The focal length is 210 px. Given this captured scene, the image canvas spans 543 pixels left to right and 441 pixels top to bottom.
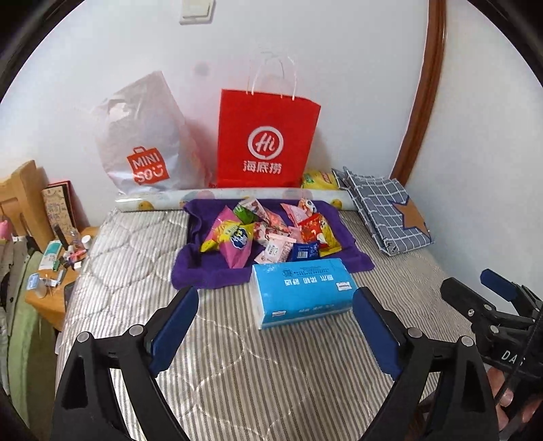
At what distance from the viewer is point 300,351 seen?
0.868ft

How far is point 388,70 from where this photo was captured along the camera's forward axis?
1.540ft

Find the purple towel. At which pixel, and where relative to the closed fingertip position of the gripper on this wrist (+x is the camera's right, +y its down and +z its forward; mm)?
[210, 271], offset (-100, 28, 176)

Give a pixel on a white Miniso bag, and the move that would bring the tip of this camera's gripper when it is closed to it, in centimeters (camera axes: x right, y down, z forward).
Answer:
(142, 142), offset (-27.8, -21.9, 21.4)

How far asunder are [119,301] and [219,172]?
14.62 inches

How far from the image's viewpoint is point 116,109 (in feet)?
0.860

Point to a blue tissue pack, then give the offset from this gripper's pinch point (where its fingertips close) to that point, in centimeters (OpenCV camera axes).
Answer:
[302,291], offset (3.7, 5.0, 15.0)

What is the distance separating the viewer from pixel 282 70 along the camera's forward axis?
1.476ft

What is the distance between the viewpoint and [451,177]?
0.502 m

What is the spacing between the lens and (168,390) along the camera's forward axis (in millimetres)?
182

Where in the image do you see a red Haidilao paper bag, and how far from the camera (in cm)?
(264, 142), 46.4 cm

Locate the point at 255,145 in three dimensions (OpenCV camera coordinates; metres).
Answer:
(-0.048, -0.202, 0.466)

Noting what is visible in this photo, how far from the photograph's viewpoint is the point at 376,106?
0.559 metres

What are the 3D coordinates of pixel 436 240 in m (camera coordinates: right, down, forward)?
(0.576, 0.033, 0.585)

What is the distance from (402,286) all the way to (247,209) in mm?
377

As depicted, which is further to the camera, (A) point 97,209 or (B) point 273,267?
(A) point 97,209

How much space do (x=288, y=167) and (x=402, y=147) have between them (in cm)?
52.6

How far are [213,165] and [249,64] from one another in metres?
0.318

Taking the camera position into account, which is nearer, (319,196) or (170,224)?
(170,224)

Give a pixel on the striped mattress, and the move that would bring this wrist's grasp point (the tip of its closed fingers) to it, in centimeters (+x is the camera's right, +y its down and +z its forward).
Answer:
(135, 271), offset (-25.4, 3.9, 18.2)

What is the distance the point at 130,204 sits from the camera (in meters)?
0.405

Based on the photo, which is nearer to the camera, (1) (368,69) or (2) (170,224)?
(2) (170,224)
